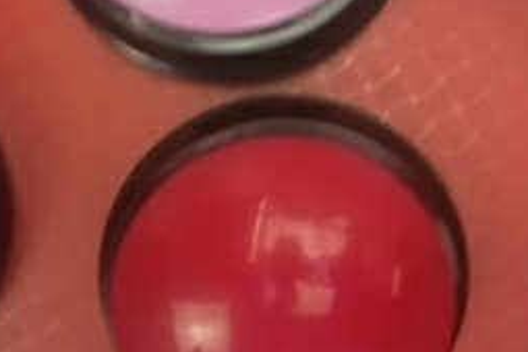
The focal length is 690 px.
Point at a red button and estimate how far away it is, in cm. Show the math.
Pixel: (282, 274)
Edge pixels: (106, 294), (460, 294)
Size in pixels = 460 - 106 = 354 px
Real size ≈ 7.2 cm
Depth = focal length * real size / size in pixels = 690 * 7.2 / 354 = 14.0 cm
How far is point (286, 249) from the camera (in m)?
0.132
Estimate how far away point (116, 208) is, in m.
0.151
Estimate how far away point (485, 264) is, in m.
0.174
